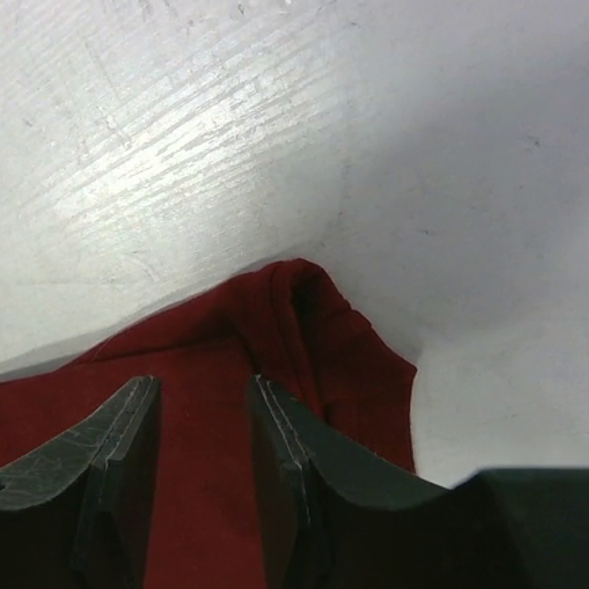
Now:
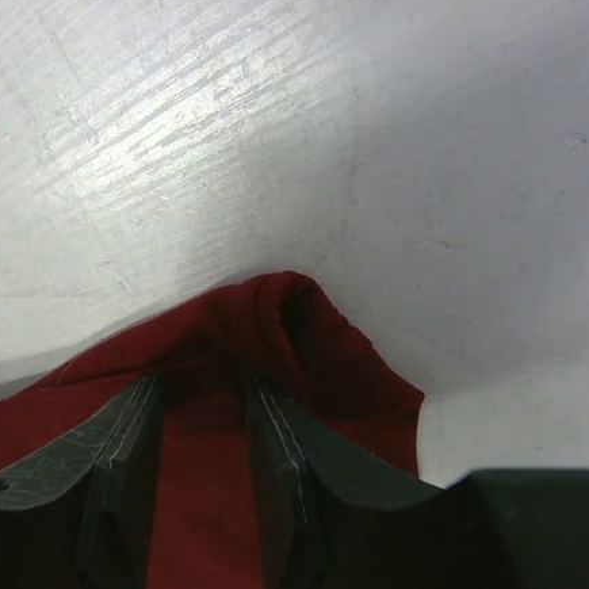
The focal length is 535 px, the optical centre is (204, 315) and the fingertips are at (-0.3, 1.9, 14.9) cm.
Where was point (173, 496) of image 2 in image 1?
[192, 466]
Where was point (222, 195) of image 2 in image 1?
[236, 192]
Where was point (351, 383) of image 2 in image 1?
[350, 356]
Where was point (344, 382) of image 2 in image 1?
[344, 355]
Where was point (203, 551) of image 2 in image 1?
[217, 517]
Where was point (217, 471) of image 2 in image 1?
[230, 440]
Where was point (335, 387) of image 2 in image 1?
[335, 360]
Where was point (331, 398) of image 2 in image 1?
[332, 370]
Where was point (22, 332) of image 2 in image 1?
[56, 316]
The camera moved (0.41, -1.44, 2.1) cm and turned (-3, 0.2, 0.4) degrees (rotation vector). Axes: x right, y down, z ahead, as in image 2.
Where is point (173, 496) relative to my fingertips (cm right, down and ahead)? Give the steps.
In image 1: (192, 466)
Lens distortion: small
Corrected for the turn = (192, 466) rotated by (3, -0.2, -0.4) degrees = (191, 436)
Shift in y = 436 - 496 = -60 px
Pixels from centre = 436 - 315 = 121 px
Depth = (focal length * move down - pixels from centre * move ahead) / shift = (535 * (-1.44) - 121 * 2.1) / (-60) = (-770.4 - 254.1) / (-60) = -1024.5 / (-60) = 17.1 cm
Right of the camera = (x - centre x) * depth / focal length = (173 - 204) * 17.1 / 535 = -1.0 cm
Down from the camera = (y - centre y) * depth / focal length = (496 - 315) * 17.1 / 535 = 5.8 cm
Offset = (right, down, depth) - fingertips = (-1.0, 5.8, 17.1) - (-0.3, 1.9, 14.9) = (-0.7, 3.9, 2.2) cm
Is that point where the fingertips would close? no
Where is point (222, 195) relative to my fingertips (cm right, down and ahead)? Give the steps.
In image 1: (236, 192)
Lens distortion: small
Corrected for the turn = (236, 192) rotated by (3, -0.2, -0.4) degrees = (234, 162)
Shift in y = 162 - 195 = -33 px
Pixels from centre = 162 - 315 = -153 px
Depth = (focal length * move down - pixels from centre * move ahead) / shift = (535 * (-1.44) - (-153) * 2.1) / (-33) = (-770.4 - (-321.3)) / (-33) = -449.1 / (-33) = 13.6 cm
Right of the camera = (x - centre x) * depth / focal length = (222 - 204) * 13.6 / 535 = 0.5 cm
Down from the camera = (y - centre y) * depth / focal length = (195 - 315) * 13.6 / 535 = -3.1 cm
Offset = (right, down, depth) - fingertips = (0.5, -3.1, 13.6) - (-0.3, 1.9, 14.9) = (0.8, -5.0, -1.3) cm
Is that point where the fingertips would close? no
